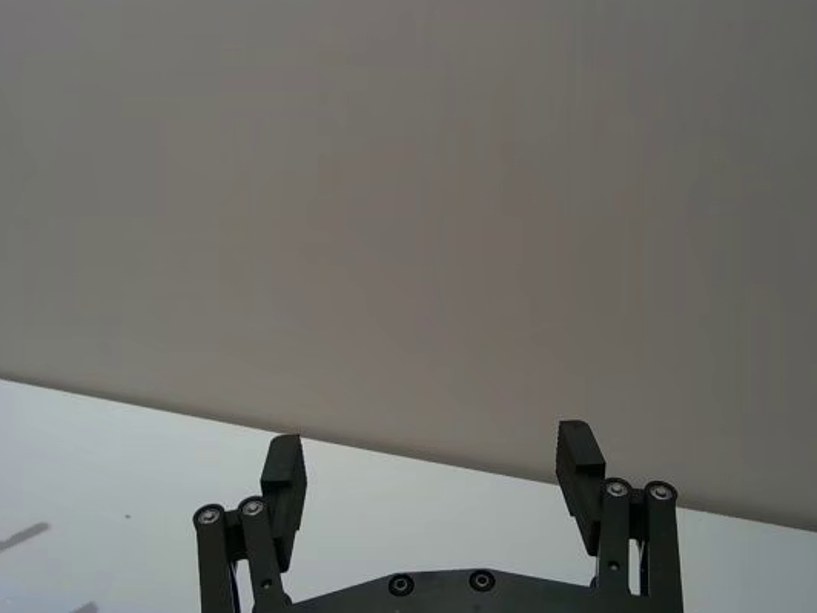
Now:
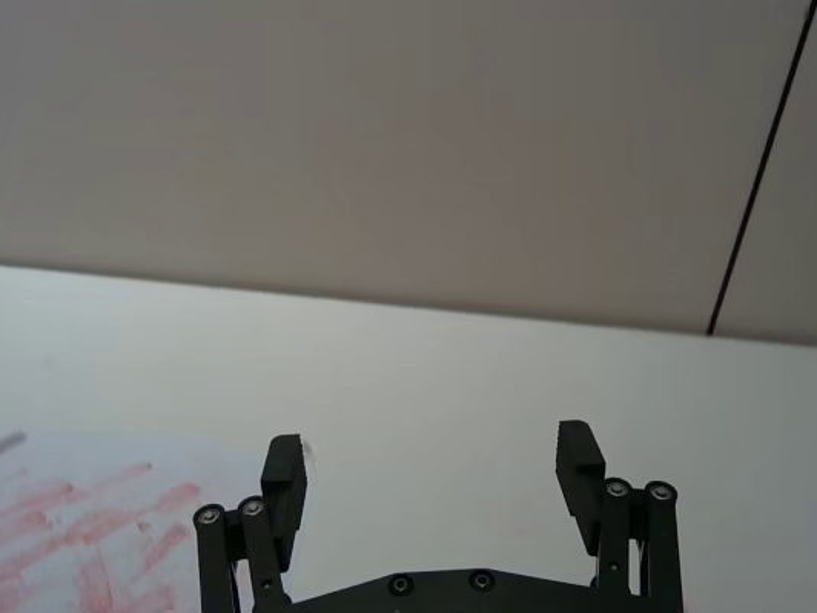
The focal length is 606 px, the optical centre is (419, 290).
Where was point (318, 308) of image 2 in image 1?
[401, 465]
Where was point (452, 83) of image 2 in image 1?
[556, 250]
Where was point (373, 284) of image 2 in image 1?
[459, 442]
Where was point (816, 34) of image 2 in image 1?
out of view
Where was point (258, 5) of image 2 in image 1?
[367, 169]
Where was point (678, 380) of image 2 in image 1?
[807, 593]
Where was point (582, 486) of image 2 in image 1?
on the gripper
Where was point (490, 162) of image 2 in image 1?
[592, 328]
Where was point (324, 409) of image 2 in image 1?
hidden
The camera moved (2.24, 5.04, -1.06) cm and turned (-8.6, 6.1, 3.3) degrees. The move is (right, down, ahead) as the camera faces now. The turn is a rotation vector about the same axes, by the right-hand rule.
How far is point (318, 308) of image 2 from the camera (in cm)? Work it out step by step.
Match in image 1: (401, 465)
Lens distortion: small
With the camera's turn undone = (401, 465) rotated by (8.6, -6.1, -3.3) degrees = (345, 373)
Parallax in y = 373 - 308 = 65 px
Pixels from centre = 373 - 290 = 83 px
Depth = (focal length · move down - pixels from centre · move ahead) / parallax = (606 · 5.04 - 83 · (-1.06)) / 65 = (3054.24 - (-87.98)) / 65 = 3142.22 / 65 = 48.3 cm
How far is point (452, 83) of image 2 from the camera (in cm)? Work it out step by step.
Match in image 1: (556, 250)
Lens distortion: small
With the camera's turn undone = (556, 250) rotated by (8.6, -6.1, -3.3) degrees = (487, 152)
Parallax in y = 152 - 83 = 69 px
Pixels from centre = 152 - 290 = -138 px
Depth = (focal length · move down - pixels from centre · move ahead) / parallax = (606 · 5.04 - (-138) · (-1.06)) / 69 = (3054.24 - 146.28) / 69 = 2907.96 / 69 = 42.1 cm
